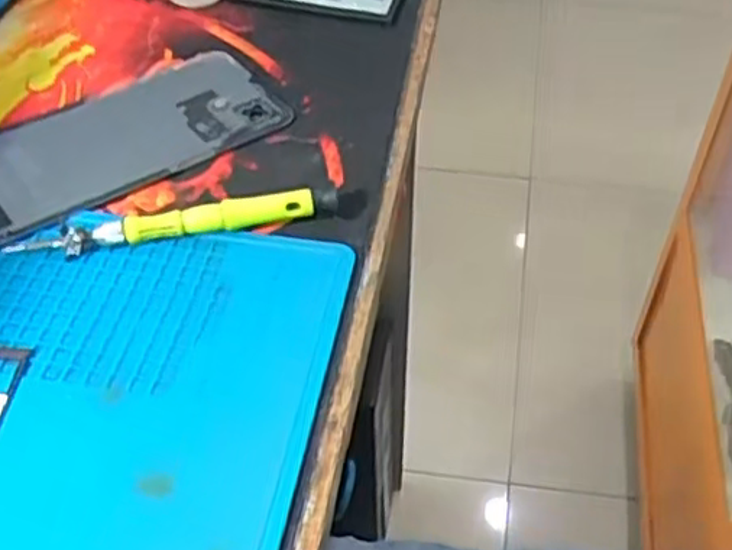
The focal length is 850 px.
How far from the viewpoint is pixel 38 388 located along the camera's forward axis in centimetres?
30.4

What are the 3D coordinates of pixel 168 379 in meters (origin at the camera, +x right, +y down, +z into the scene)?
(-0.070, 0.038, 0.307)

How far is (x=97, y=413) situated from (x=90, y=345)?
0.032m

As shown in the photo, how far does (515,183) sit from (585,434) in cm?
55.9

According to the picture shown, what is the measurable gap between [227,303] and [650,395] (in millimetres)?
834

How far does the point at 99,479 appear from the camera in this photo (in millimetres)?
279

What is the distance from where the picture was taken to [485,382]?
126.9 cm

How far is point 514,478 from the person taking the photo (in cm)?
107.2

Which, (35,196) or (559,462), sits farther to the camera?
(559,462)

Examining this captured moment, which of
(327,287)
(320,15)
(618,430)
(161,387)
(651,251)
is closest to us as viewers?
(161,387)

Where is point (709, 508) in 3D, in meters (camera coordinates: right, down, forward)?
(0.330, 0.225, 0.790)

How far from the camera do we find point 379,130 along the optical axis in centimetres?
40.3

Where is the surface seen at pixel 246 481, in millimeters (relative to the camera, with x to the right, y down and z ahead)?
(-39, 68, 279)

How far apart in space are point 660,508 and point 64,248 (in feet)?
2.670

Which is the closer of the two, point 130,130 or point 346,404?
point 346,404

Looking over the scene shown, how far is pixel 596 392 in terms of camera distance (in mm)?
1097

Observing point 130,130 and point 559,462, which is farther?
point 559,462

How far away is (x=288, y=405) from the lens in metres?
0.301

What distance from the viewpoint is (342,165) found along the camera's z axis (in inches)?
15.36

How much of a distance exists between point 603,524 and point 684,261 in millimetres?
355

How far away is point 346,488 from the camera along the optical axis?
71.4 cm

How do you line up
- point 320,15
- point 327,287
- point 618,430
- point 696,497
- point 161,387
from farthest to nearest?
point 618,430, point 696,497, point 320,15, point 327,287, point 161,387

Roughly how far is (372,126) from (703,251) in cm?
64.1
